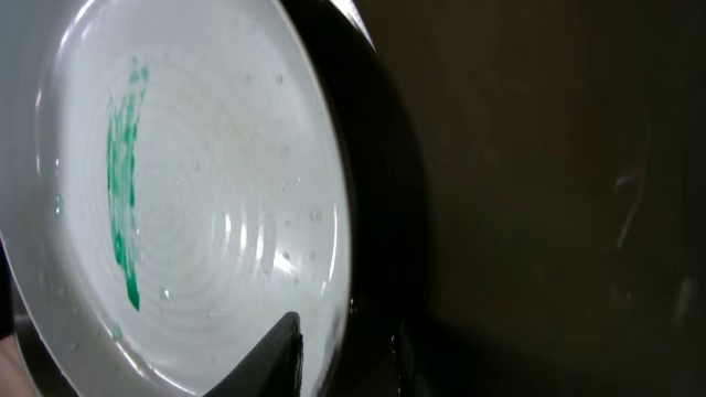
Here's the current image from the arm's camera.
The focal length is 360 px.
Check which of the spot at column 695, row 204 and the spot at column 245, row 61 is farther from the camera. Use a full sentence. Ranking the spot at column 695, row 204 and the spot at column 245, row 61 by depth, the farther comes out as the spot at column 245, row 61.
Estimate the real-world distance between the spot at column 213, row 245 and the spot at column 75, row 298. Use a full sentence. The real-world distance between the spot at column 213, row 245 and the spot at column 75, row 298 is approximately 10.4cm.
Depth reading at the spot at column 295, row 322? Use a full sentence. The camera depth at the spot at column 295, row 322 is 8.9cm.
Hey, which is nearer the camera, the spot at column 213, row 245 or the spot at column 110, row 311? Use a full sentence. Between the spot at column 213, row 245 and the spot at column 110, row 311, the one closer to the camera is the spot at column 213, row 245.
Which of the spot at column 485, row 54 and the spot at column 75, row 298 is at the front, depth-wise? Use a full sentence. From the camera's viewpoint, the closer of the spot at column 485, row 54 and the spot at column 75, row 298 is the spot at column 485, row 54.
